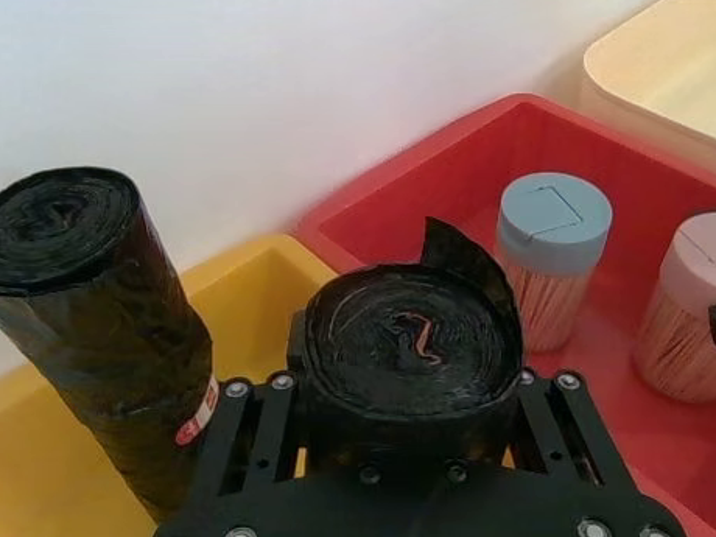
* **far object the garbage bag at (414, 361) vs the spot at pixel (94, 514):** spot at pixel (94, 514)
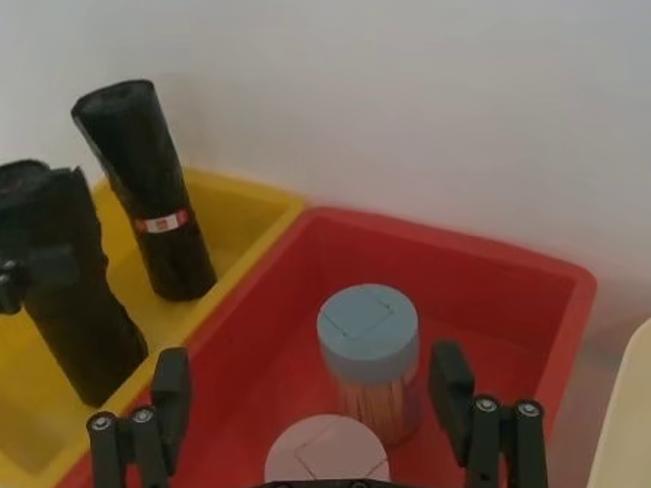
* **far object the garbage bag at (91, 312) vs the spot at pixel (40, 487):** garbage bag at (91, 312)
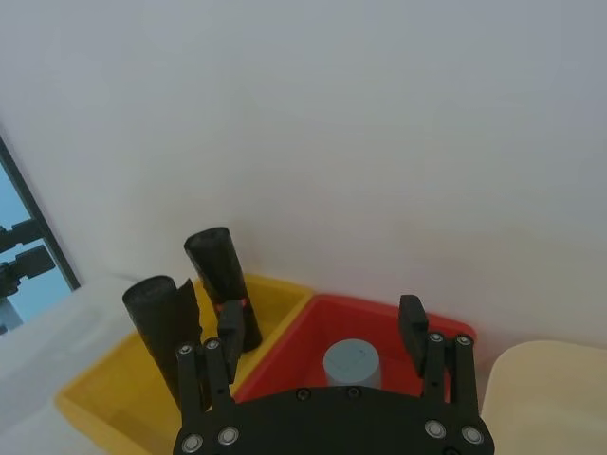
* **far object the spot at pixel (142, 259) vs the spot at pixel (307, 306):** spot at pixel (142, 259)
